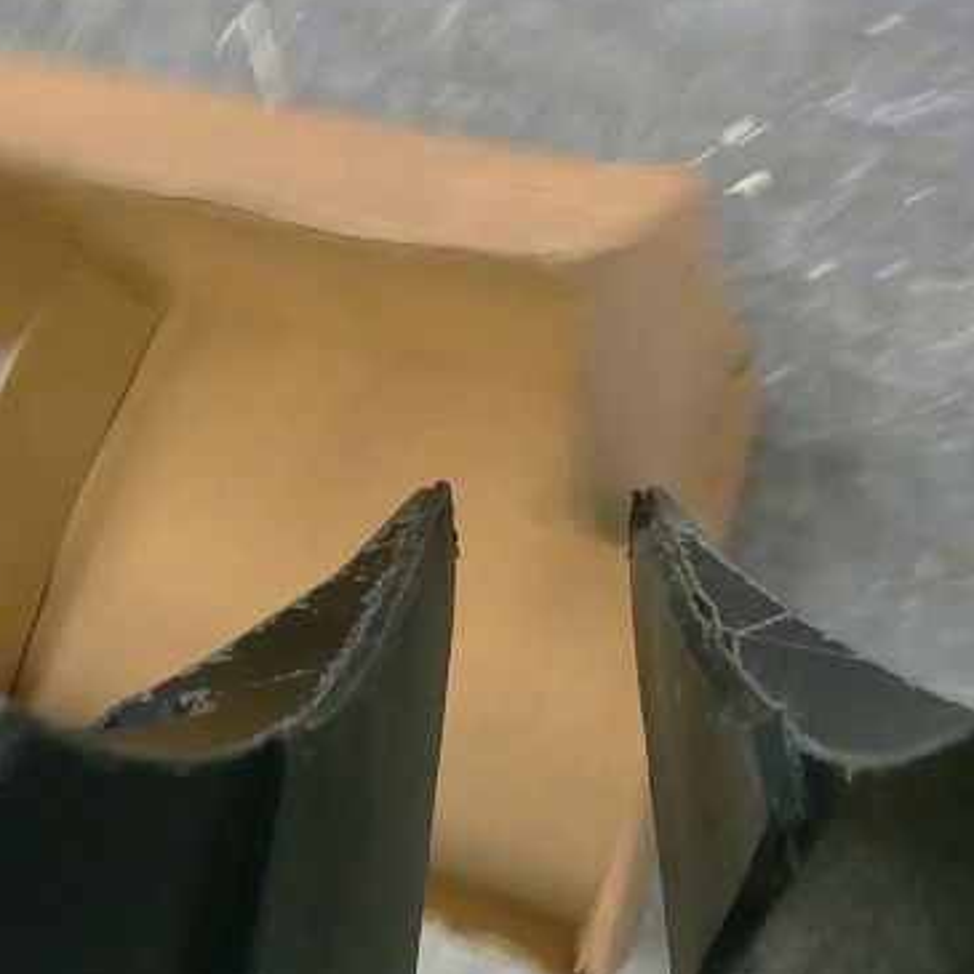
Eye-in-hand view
Prompt: right of the claw: the cardboard at (276, 324)? (Y/N)
Response: N

Prompt: Would a 40 cm advance of the TCP along its approach vector fall short of the cardboard at (276, 324)? (Y/N)
Response: N

